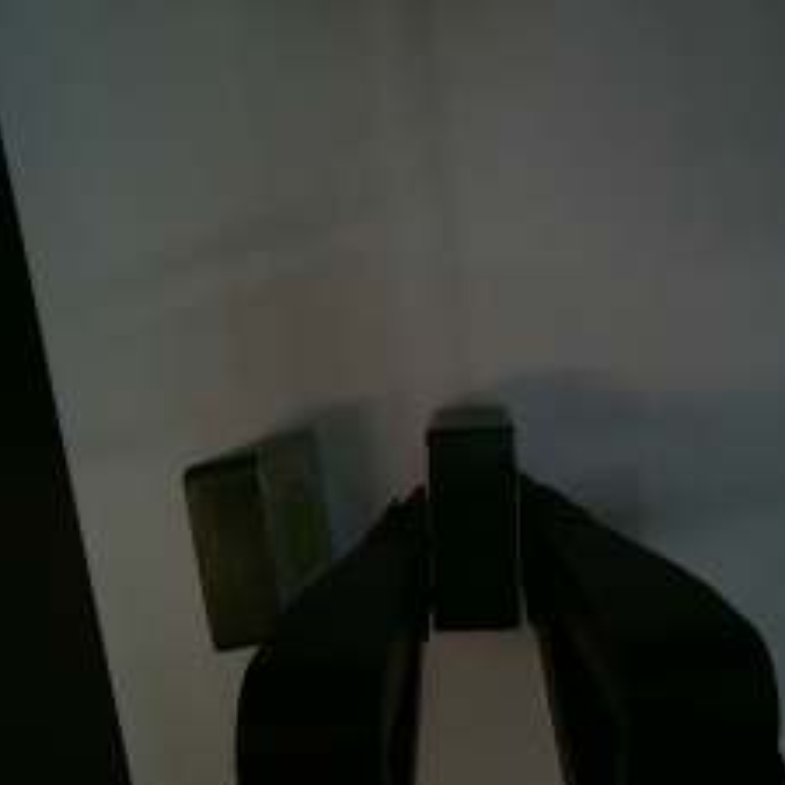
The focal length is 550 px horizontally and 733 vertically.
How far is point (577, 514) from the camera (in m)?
0.116
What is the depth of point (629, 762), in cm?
7.4
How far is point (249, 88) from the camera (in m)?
0.155
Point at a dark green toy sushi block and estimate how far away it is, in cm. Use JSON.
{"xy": [259, 518], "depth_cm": 13.4}
